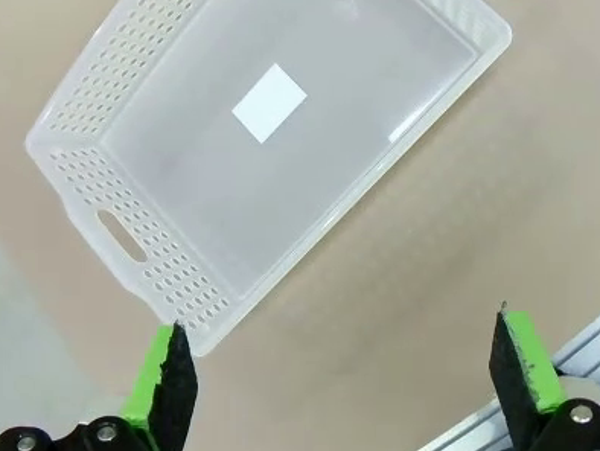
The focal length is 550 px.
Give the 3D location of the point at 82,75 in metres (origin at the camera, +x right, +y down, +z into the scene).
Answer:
(-0.158, -0.106, 0.368)

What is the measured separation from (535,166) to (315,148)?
15.6 centimetres

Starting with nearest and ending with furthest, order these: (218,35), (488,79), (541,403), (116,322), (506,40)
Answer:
(541,403), (506,40), (488,79), (218,35), (116,322)

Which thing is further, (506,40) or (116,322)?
(116,322)

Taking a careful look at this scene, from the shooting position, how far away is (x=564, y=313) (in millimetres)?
359

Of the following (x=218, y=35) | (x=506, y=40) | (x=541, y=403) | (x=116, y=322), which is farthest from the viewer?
(x=116, y=322)

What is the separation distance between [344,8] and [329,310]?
222 millimetres

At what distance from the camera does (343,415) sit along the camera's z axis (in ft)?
1.384

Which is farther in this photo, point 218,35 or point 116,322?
point 116,322

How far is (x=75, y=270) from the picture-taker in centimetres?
48.1

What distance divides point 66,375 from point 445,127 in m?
1.535

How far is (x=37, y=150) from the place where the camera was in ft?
1.270

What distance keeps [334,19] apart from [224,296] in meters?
0.228

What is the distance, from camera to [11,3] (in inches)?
18.18

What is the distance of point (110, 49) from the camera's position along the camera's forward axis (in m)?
0.368

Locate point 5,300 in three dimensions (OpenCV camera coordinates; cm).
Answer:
(-94.3, 25.4, 159.1)

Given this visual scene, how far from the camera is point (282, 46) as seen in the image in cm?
39.0

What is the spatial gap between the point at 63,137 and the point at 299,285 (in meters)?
0.219

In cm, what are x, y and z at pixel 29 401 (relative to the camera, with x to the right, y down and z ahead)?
(-90.1, 59.6, 163.3)

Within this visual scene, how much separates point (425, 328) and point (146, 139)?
264mm

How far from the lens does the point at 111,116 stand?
439mm

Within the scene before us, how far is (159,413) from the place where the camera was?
0.365 ft

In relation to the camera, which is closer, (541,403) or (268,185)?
(541,403)
